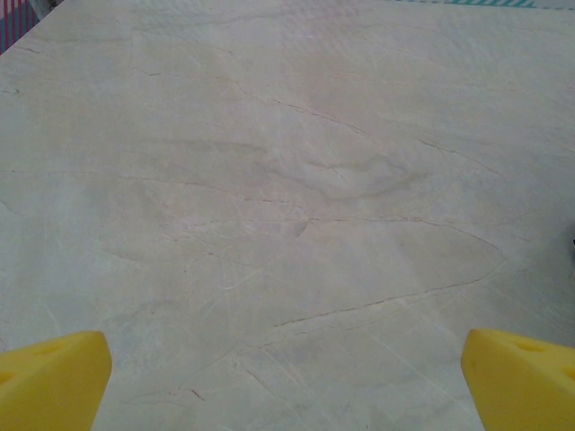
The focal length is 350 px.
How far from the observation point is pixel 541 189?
19.9cm

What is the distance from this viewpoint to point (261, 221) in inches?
7.26

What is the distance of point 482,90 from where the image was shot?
0.26 m

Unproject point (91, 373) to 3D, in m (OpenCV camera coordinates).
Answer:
(-0.047, 0.038, 0.085)

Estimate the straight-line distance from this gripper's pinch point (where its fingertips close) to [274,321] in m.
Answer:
0.06

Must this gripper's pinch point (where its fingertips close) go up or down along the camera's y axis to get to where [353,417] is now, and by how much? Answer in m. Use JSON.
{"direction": "down", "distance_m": 0.040}

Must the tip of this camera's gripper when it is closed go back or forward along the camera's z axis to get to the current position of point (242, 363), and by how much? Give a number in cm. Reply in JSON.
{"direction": "forward", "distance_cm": 4.9}

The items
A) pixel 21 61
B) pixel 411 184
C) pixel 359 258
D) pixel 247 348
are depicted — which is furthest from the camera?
pixel 21 61

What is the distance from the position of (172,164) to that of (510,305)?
0.19 metres

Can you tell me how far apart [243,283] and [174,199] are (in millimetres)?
64

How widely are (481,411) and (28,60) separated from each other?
0.36 metres

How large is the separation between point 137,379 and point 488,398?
0.12 metres

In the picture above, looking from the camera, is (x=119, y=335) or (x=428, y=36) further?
(x=428, y=36)

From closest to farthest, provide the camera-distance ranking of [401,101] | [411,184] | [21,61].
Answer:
[411,184]
[401,101]
[21,61]

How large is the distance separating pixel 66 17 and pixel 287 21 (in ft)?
0.67

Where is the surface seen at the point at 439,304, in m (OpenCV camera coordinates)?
(0.071, 0.040, 0.157)

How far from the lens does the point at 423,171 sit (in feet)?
0.68

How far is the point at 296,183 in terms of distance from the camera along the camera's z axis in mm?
200

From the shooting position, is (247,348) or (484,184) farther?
(484,184)

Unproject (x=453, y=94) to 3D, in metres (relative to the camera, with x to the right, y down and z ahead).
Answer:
(0.124, -0.088, 0.253)

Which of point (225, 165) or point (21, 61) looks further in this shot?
point (21, 61)

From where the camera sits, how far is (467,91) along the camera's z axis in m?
0.26

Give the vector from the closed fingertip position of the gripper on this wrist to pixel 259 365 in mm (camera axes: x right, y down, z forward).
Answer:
(-10, 25, 48)

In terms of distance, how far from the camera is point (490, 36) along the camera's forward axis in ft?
1.00

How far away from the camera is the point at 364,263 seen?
0.557ft

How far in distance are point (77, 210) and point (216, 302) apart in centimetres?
9.6

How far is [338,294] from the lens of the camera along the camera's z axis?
0.525ft
